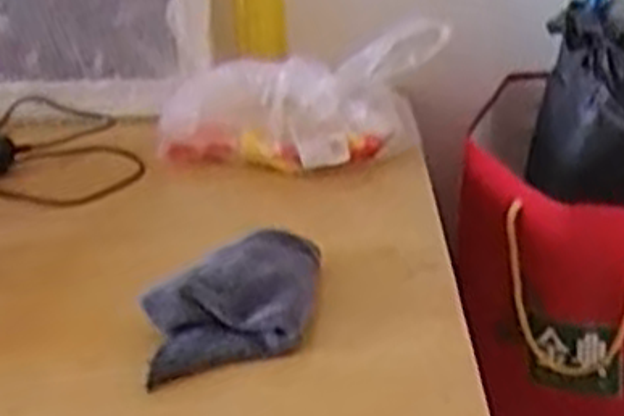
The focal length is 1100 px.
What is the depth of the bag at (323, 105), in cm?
80.7
